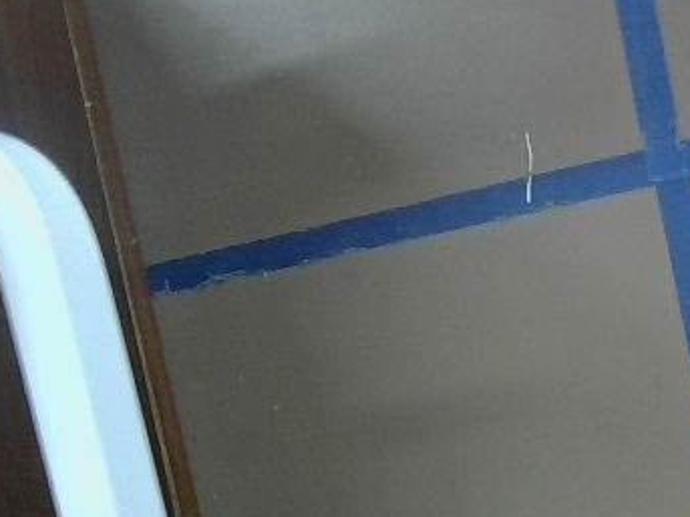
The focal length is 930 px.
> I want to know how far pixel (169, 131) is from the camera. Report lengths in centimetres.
28.2 centimetres or so.
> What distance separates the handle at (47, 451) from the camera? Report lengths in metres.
Roughly 0.110 metres from the viewpoint.
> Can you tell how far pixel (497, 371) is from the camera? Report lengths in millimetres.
Estimated at 260 millimetres.
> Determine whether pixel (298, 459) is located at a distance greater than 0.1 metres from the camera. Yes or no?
yes
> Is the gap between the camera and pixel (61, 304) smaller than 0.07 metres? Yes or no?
no
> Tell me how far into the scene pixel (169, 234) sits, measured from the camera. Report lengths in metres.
Approximately 0.282 metres.
